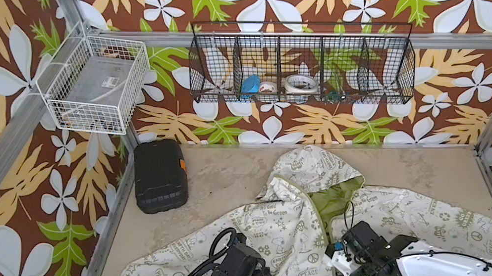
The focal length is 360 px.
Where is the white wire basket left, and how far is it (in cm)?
(94, 82), 87.3 cm
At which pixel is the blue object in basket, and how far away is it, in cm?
(250, 84), 95.2 cm
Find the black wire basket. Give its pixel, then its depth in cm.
(308, 63), 101.2 cm
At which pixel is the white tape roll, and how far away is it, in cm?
(295, 83), 100.7 cm
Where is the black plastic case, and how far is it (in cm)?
(159, 165), 110.6 cm
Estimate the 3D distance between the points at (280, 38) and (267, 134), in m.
0.378
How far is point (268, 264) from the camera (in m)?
0.954
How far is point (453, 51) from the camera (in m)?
0.996
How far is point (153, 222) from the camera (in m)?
1.044
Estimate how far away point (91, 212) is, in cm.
102.3
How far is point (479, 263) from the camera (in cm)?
53.3
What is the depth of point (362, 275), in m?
0.756
